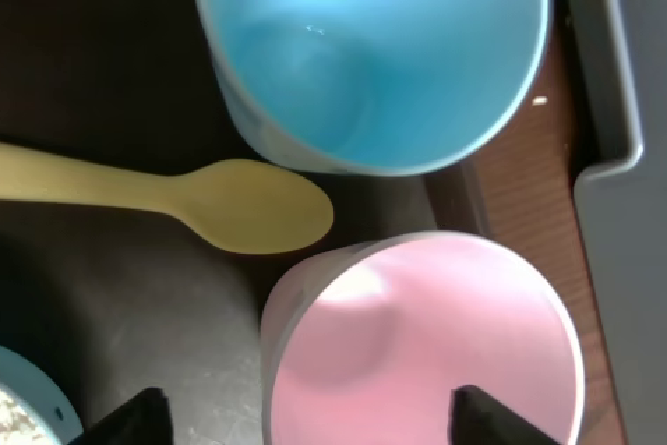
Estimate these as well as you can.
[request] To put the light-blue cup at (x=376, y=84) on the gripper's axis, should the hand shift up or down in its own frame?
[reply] up
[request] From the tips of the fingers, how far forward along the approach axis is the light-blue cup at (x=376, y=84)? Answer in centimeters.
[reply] 9.9 cm
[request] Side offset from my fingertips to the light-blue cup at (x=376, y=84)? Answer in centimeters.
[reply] right 2.5 cm
